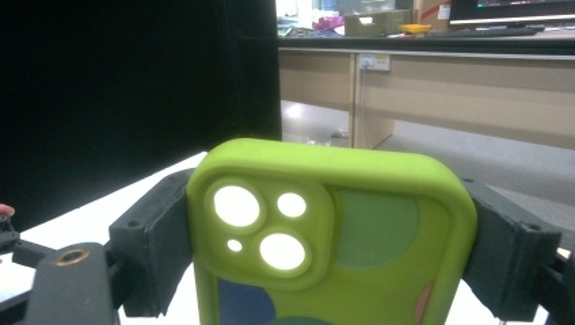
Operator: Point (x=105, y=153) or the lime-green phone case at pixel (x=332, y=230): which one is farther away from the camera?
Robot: Point (x=105, y=153)
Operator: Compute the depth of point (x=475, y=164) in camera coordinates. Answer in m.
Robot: 1.797 m
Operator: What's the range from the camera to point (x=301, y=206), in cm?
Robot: 7.9 cm
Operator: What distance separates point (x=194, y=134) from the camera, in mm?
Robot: 1520 mm
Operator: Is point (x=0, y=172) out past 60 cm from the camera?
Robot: Yes
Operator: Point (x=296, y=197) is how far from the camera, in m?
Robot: 0.078 m
